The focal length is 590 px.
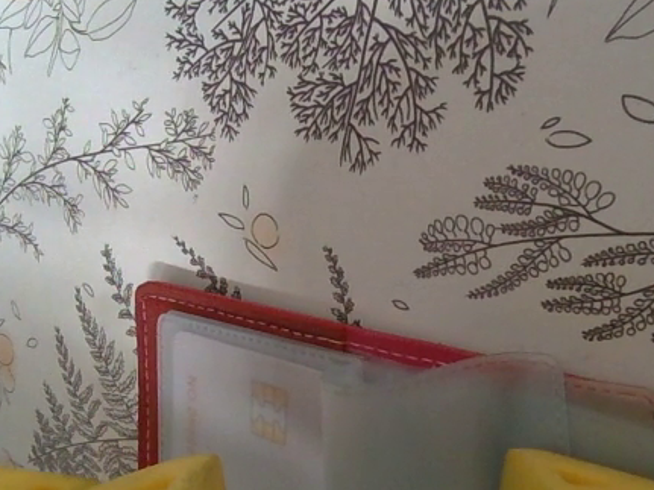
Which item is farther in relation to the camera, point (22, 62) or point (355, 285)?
point (22, 62)

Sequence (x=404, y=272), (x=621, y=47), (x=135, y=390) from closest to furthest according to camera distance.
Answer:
1. (x=621, y=47)
2. (x=404, y=272)
3. (x=135, y=390)

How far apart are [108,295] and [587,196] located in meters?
0.12

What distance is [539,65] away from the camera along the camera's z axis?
0.09 meters

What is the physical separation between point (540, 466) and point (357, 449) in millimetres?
35

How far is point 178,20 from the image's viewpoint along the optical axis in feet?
0.42

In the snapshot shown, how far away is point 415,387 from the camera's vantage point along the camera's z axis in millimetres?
97

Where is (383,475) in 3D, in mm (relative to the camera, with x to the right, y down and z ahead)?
(10, 40, 102)

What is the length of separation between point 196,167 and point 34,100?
0.223ft

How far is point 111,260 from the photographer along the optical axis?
0.15m

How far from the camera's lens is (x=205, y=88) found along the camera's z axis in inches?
5.02

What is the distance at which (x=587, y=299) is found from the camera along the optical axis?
0.09 m

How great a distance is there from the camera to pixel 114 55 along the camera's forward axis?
0.474 ft

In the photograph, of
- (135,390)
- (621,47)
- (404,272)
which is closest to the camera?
(621,47)

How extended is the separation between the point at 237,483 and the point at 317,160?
0.07m

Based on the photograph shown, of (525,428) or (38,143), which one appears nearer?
(525,428)

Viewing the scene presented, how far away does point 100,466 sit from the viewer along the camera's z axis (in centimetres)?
17.1

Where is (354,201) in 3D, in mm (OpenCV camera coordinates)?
(5, -8, 108)

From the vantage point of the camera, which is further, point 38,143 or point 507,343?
point 38,143

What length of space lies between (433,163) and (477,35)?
0.82 inches

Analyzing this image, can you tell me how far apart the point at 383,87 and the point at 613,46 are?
3.7cm

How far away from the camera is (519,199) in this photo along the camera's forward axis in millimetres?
89

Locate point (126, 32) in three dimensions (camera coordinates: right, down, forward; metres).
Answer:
(-0.047, -0.049, 0.141)
